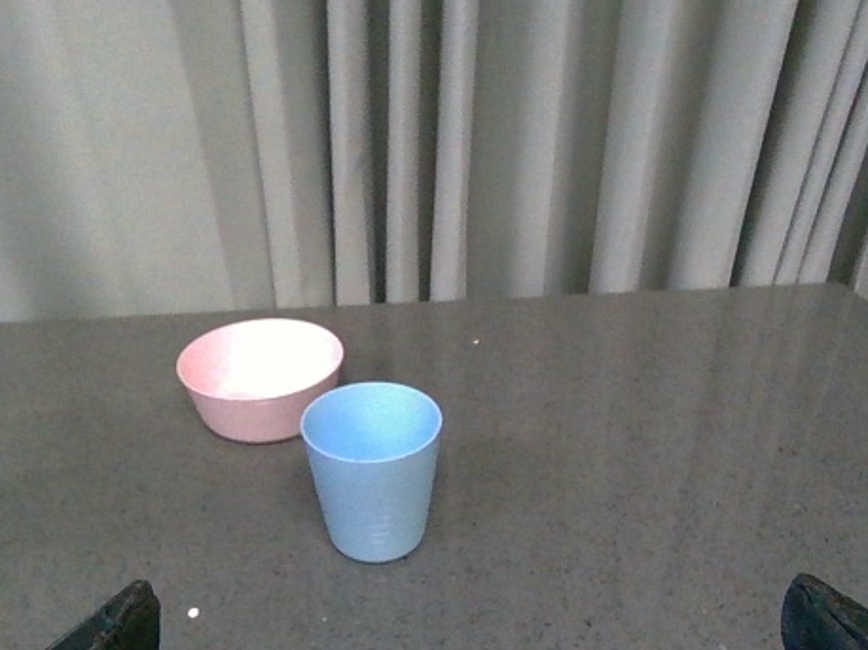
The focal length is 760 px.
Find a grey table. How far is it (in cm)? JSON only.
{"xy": [652, 459], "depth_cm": 51.2}
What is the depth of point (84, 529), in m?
0.460
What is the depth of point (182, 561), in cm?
43.5
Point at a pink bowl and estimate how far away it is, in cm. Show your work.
Location: (258, 376)
Endpoints: (180, 380), (338, 380)
Size in the image = 338 − 180 = 158 px
Physical size ≈ 11.3 cm
Distance from the camera = focal length × physical size ÷ size in the image = 760 × 11.3 ÷ 158 = 54.4 cm
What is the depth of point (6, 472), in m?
0.511
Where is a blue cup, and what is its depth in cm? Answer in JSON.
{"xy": [372, 470], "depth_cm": 38.3}
